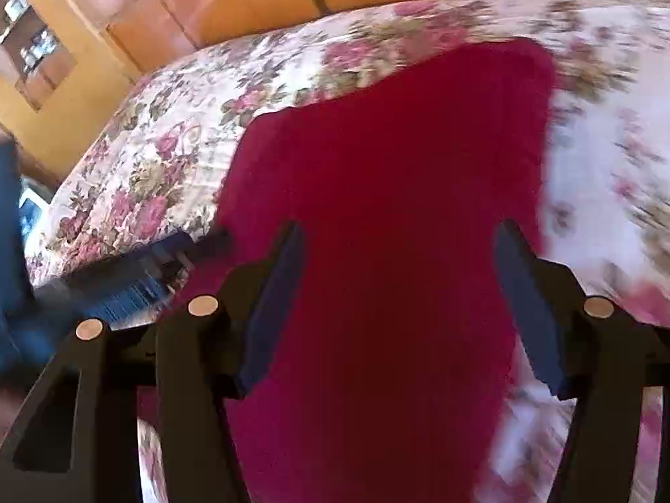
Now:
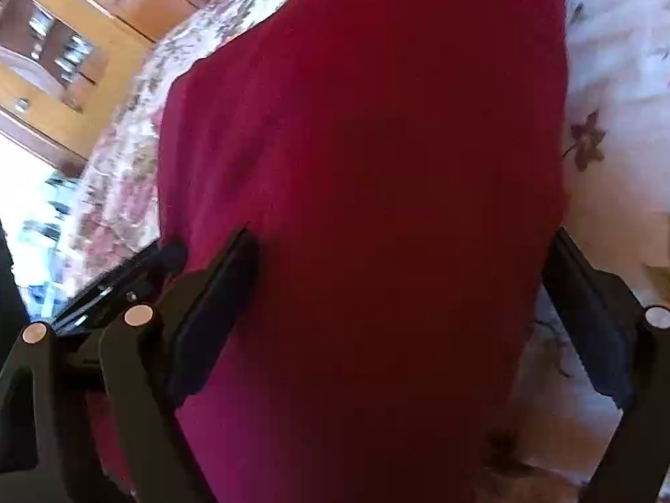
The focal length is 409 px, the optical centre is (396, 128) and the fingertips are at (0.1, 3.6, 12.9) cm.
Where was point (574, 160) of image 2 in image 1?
[547, 228]
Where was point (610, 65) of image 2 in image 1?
[575, 176]
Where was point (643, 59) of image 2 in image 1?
[596, 174]
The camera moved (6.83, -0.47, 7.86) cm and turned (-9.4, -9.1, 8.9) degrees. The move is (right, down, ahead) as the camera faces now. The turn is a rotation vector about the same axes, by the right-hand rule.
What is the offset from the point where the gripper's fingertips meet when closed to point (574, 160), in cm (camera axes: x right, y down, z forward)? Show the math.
Same point in image 1: (547, 228)
Lens distortion: too large to triangulate
Estimated depth ≈ 12.1 cm
Right of the camera ≈ 5.7 cm
Down from the camera ≈ 1.0 cm
Offset = (right, down, depth) − fingertips = (5.7, 1.0, 12.1) − (0.1, 3.6, 12.9) = (5.6, -2.6, -0.8) cm
Is that point where the fingertips would close? no
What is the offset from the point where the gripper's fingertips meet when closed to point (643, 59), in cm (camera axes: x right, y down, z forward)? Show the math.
Same point in image 1: (596, 174)
Lens distortion: large, but it mostly cancels out here
Corrected for the turn = (596, 174) rotated by (9.4, 9.1, -8.9) degrees = (684, 68)
Disparity in x = 684 − 643 = 41 px
Pixels from centre = 684 − 396 = 288 px
Depth = (focal length × move right − pixels from centre × move ahead) ÷ disparity = (409 × 6.83 − 288 × 7.86) ÷ 41 = (2793.47 − 2263.68) ÷ 41 = 529.79 ÷ 41 = 12.9 cm
Right of the camera ≈ 9.1 cm
Down from the camera ≈ -2.5 cm
Offset = (right, down, depth) − fingertips = (9.1, -2.5, 12.9) − (0.1, 3.6, 12.9) = (9.0, -6.1, 0.0) cm
Is that point where the fingertips would close? no
